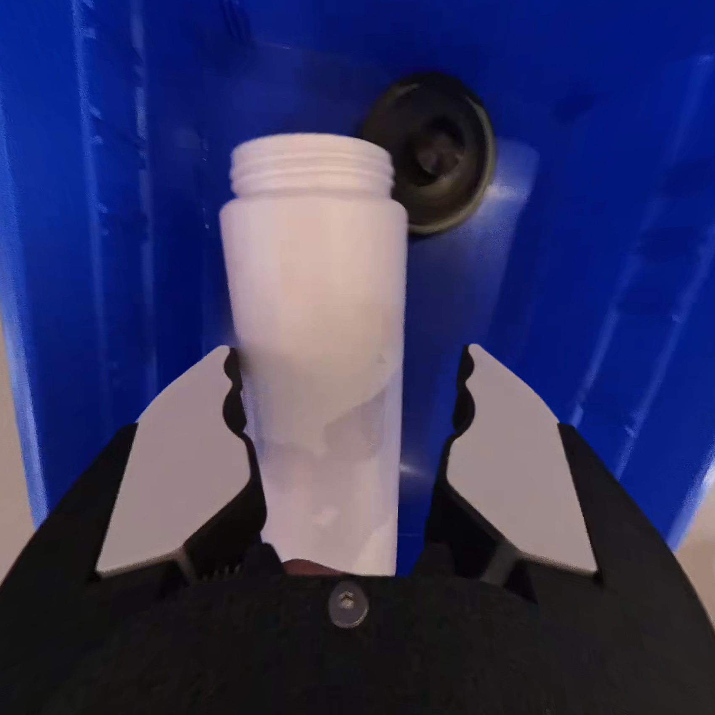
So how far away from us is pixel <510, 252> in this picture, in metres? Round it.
0.19 metres

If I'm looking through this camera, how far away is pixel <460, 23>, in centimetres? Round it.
13 centimetres

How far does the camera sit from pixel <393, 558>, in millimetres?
167 millimetres

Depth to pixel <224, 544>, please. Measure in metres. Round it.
0.06 metres

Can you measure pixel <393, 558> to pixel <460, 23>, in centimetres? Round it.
23 centimetres

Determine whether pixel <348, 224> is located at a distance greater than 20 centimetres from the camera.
No

